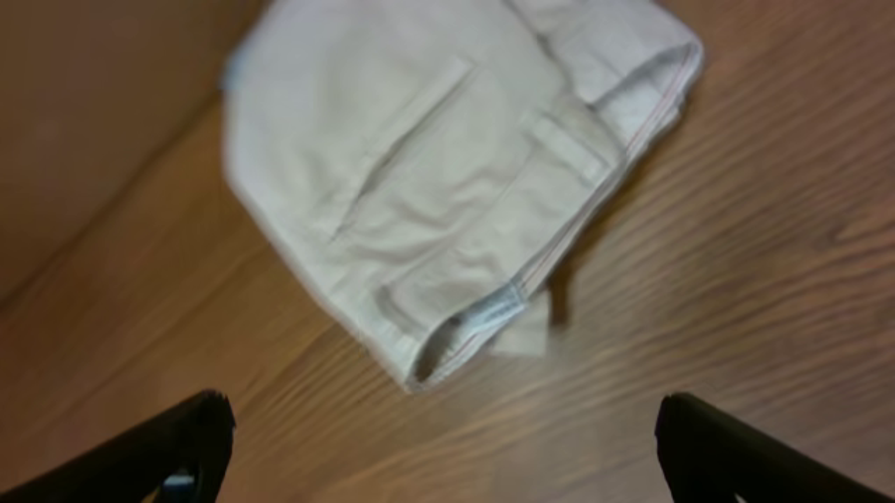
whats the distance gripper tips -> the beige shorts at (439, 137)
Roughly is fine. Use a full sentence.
The gap between the jaw tips and the beige shorts at (439, 137) is about 20 cm.

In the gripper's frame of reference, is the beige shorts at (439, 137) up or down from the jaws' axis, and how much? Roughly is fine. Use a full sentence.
The up/down offset of the beige shorts at (439, 137) from the tool axis, in the gripper's frame, is 2 cm up.

